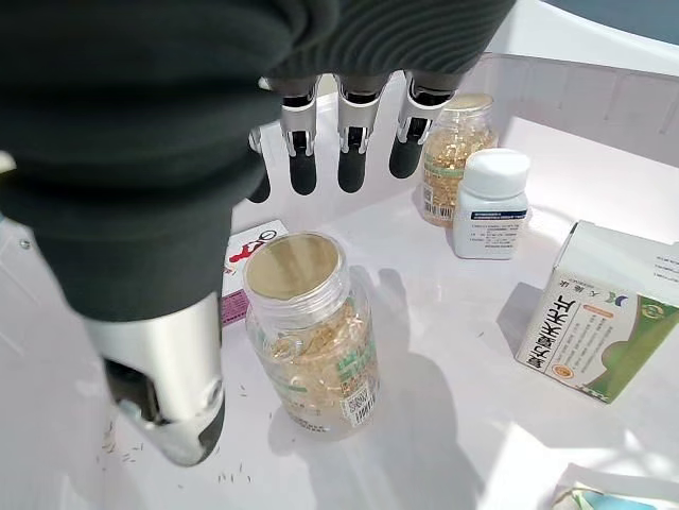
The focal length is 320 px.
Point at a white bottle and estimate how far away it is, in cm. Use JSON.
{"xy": [493, 203], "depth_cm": 21.7}
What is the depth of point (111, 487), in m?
0.17
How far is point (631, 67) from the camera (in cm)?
17.9
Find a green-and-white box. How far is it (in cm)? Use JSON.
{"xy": [605, 312], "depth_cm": 13.6}
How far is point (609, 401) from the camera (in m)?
0.15
